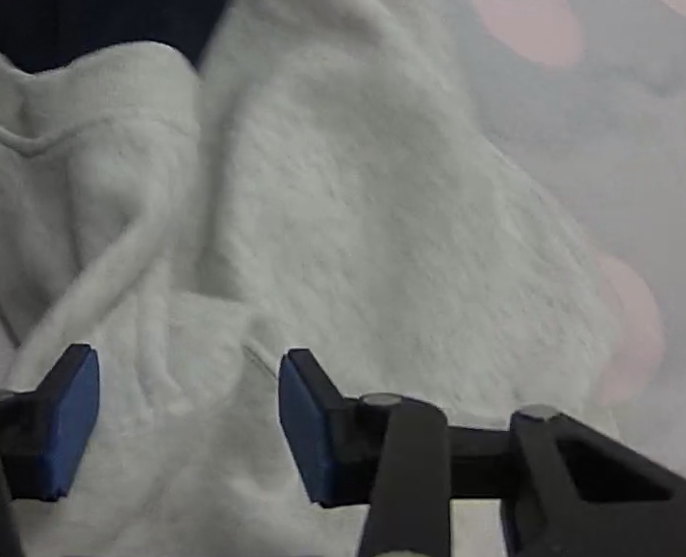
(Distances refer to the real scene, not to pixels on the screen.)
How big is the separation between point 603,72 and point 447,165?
193mm

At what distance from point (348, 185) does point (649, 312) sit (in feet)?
0.63

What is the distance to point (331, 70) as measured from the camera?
0.811 ft

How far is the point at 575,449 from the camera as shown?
0.09m

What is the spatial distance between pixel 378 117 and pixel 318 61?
3.0 cm

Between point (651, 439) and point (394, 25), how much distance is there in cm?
22.9

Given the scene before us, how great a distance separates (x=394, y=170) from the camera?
0.24m

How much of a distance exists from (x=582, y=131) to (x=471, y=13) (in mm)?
84

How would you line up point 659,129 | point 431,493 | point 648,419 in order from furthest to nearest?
point 659,129 → point 648,419 → point 431,493

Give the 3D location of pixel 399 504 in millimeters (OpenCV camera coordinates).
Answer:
(7, 24, 76)

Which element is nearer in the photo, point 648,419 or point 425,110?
point 425,110

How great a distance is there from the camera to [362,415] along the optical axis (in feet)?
0.34

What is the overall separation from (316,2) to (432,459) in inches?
8.00

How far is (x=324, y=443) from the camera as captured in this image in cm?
10.1

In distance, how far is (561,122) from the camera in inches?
14.02

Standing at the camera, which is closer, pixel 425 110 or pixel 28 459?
pixel 28 459

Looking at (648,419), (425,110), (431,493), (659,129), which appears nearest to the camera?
(431,493)

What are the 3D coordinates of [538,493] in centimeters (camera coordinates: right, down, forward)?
(2.3, 2.4, 7.8)

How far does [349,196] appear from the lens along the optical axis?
0.799 feet

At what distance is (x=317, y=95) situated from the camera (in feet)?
0.81

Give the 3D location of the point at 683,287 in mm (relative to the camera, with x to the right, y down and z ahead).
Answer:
(183, 9, 357)

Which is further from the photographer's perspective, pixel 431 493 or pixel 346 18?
pixel 346 18

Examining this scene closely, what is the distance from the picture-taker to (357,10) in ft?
0.81
